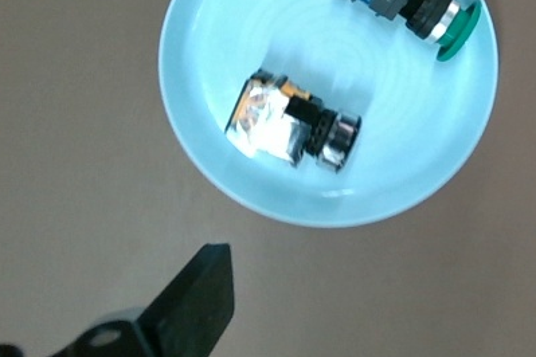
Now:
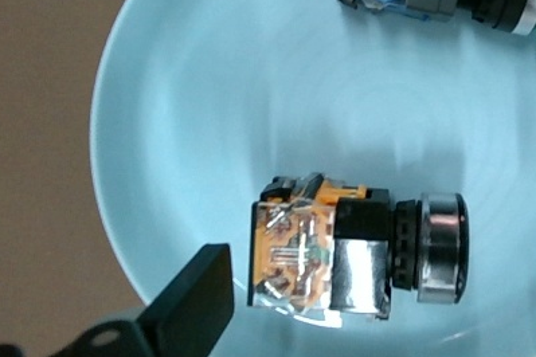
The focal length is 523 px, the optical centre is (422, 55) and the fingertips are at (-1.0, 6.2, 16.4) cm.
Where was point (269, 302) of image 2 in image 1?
[235, 135]
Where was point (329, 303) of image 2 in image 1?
[267, 148]
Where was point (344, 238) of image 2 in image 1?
[289, 116]
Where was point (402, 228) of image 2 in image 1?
[321, 123]
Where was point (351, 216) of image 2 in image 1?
[296, 106]
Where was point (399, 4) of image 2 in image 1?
[365, 3]
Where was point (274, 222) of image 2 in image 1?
[254, 93]
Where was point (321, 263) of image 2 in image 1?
[271, 124]
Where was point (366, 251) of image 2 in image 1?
[297, 127]
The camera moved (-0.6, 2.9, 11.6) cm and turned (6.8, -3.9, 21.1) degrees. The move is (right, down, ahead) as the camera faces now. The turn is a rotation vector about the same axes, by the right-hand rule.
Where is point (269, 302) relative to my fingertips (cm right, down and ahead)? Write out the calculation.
Same point in image 1: (235, 135)
Lens distortion: small
Corrected for the turn = (235, 135) rotated by (-6.8, 3.9, -21.1) degrees = (321, 254)
Disparity in x = 321 − 269 = 52 px
Pixels from centre = 321 − 422 = -101 px
Depth = (focal length × move right − pixels from centre × move ahead) ÷ disparity = (523 × (-0.6) − (-101) × 11.6) ÷ 52 = (-313.8 − (-1171.6)) ÷ 52 = 857.8 ÷ 52 = 16.5 cm
Right of the camera = (x − centre x) × depth ÷ focal length = (269 − 422) × 16.5 ÷ 523 = -4.8 cm
Down from the camera = (y − centre y) × depth ÷ focal length = (302 − 55) × 16.5 ÷ 523 = 7.8 cm
From the fingertips = (right, down, depth) − fingertips = (-4.8, 7.8, 16.5) − (-1.0, 6.2, 16.4) = (-3.8, 1.6, 0.1) cm
Between the fingers? maybe
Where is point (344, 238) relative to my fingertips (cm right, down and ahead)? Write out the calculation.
Same point in image 1: (289, 116)
Lens distortion: small
Corrected for the turn = (289, 116) rotated by (-6.8, 3.9, -21.1) degrees = (365, 216)
Disparity in y = 216 − 238 = -22 px
Pixels from centre = 216 − 55 = 161 px
Depth = (focal length × move down − pixels from centre × move ahead) ÷ disparity = (523 × 2.9 − 161 × 11.6) ÷ (-22) = (1516.7 − 1867.6) ÷ (-22) = -350.9 ÷ (-22) = 15.9 cm
Right of the camera = (x − centre x) × depth ÷ focal length = (344 − 422) × 15.9 ÷ 523 = -2.4 cm
Down from the camera = (y − centre y) × depth ÷ focal length = (238 − 55) × 15.9 ÷ 523 = 5.6 cm
From the fingertips = (right, down, depth) − fingertips = (-2.4, 5.6, 15.9) − (-1.0, 6.2, 16.4) = (-1.4, -0.6, -0.5) cm
Between the fingers? yes
